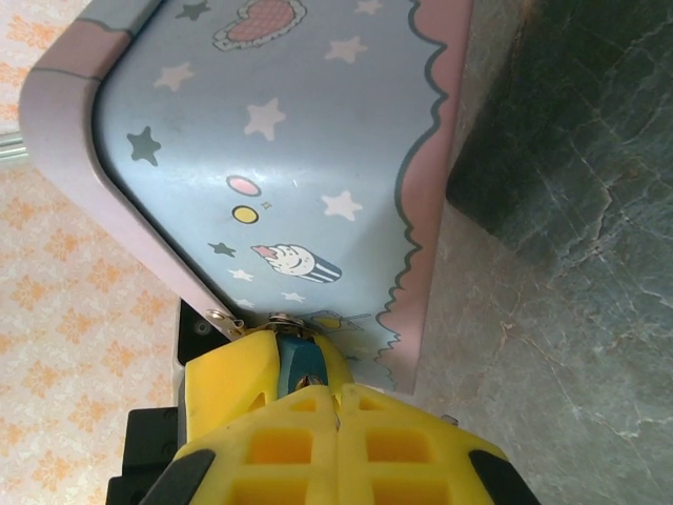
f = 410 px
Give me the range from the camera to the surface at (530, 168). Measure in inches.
around 6.5 inches
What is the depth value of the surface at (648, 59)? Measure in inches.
around 4.2 inches
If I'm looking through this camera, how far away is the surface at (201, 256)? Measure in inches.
around 3.7 inches
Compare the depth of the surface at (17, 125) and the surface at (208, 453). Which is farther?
the surface at (17, 125)
